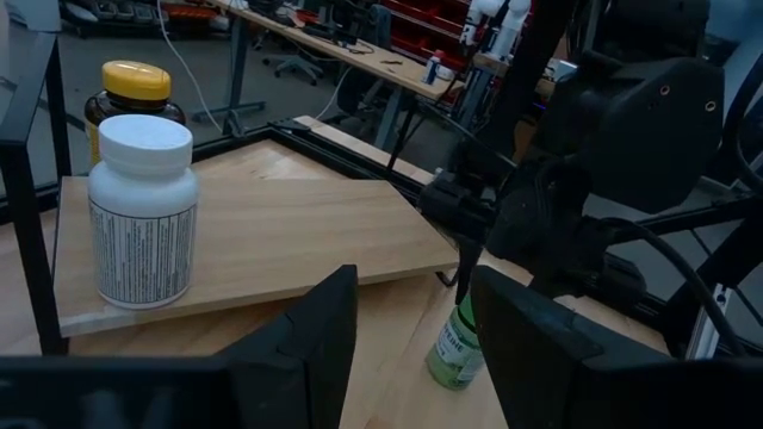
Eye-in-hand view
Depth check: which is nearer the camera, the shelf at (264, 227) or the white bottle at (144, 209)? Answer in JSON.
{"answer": "white bottle"}

